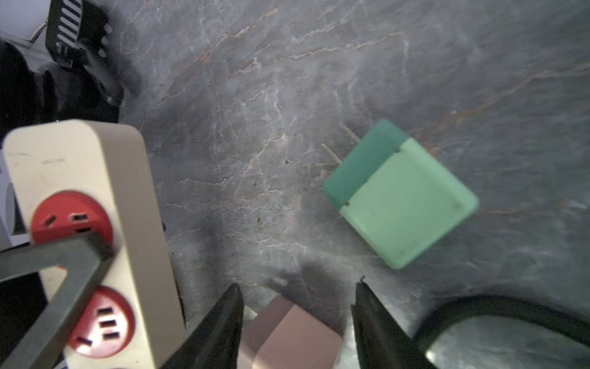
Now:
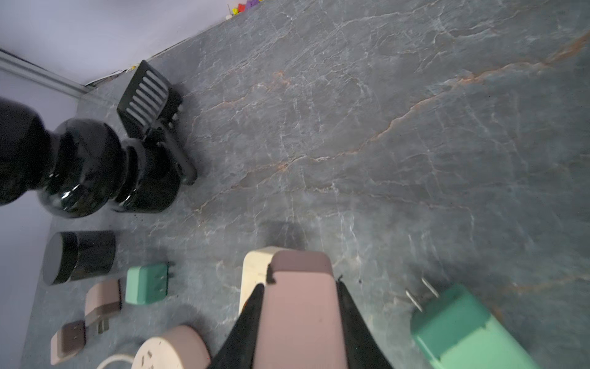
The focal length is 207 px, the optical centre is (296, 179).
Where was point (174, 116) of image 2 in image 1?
[103, 40]
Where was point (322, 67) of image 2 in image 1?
out of view
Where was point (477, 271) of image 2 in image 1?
[411, 109]
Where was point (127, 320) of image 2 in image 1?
hidden
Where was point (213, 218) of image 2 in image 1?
[150, 140]
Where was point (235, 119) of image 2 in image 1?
[157, 19]
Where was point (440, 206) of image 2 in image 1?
[369, 42]
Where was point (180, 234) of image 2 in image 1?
hidden
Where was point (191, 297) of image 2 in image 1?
hidden
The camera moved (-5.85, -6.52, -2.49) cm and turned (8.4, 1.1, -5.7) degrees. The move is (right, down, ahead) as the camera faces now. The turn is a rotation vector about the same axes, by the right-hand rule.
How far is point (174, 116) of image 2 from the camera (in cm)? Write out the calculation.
Same point in image 1: (103, 40)
Lens distortion: small, but non-square pixels can throw off triangulation
Depth by eye ≈ 31.9 cm
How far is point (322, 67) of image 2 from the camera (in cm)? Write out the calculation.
Same point in image 1: out of view, so can't triangulate
Depth by eye ≈ 21.0 cm
